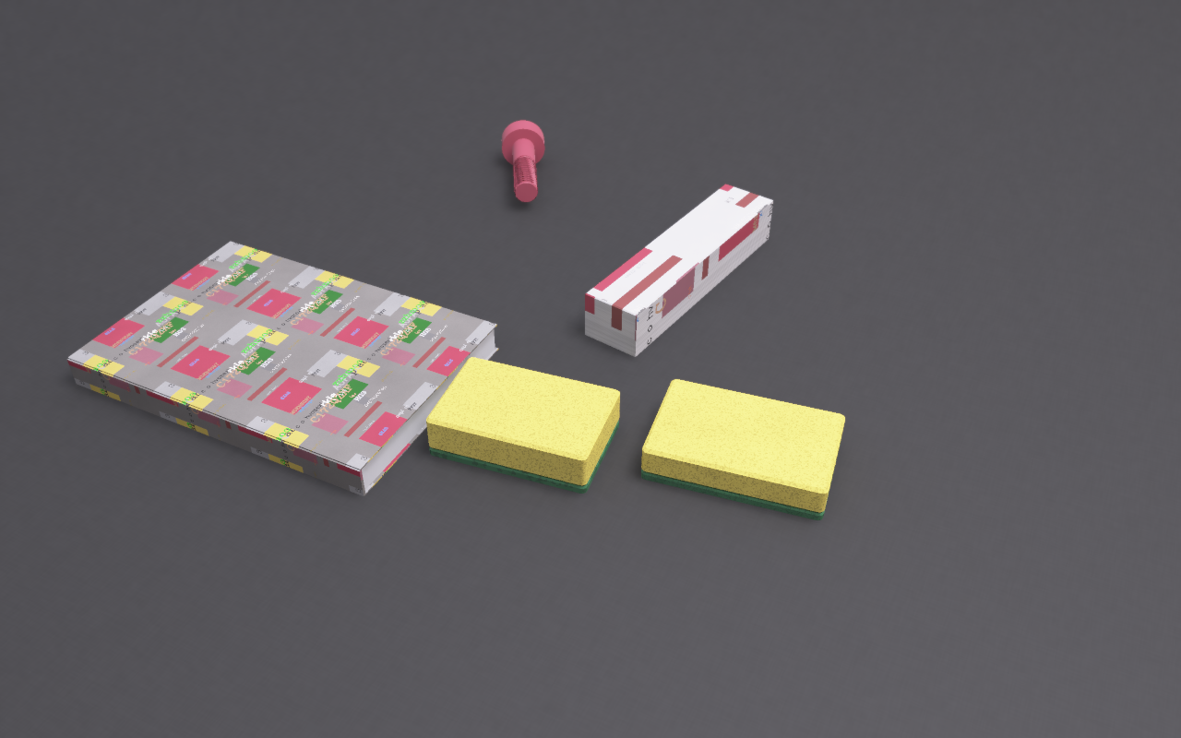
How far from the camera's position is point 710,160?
997 millimetres

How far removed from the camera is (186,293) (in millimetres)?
791

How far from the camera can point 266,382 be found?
71.4 cm

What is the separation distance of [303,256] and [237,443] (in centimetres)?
22.1

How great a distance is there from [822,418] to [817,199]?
317 mm

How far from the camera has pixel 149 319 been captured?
2.516 feet

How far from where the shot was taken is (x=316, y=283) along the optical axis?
0.80 metres

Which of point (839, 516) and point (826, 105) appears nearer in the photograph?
point (839, 516)

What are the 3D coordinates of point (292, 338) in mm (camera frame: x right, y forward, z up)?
(-204, 751, 21)

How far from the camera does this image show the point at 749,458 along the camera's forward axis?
656 mm

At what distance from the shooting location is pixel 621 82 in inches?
44.27

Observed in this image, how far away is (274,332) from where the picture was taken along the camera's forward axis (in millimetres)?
756

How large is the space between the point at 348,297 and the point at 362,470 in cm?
17.6

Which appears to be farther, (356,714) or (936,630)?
(936,630)

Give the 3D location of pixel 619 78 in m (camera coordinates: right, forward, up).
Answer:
(0.030, 1.131, 0.300)

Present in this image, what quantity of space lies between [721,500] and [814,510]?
56mm

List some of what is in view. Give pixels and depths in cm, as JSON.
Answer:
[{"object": "book", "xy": [287, 363], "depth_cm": 73.0}, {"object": "sponge", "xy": [744, 448], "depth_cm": 66.3}]

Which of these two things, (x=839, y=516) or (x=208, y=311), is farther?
(x=208, y=311)
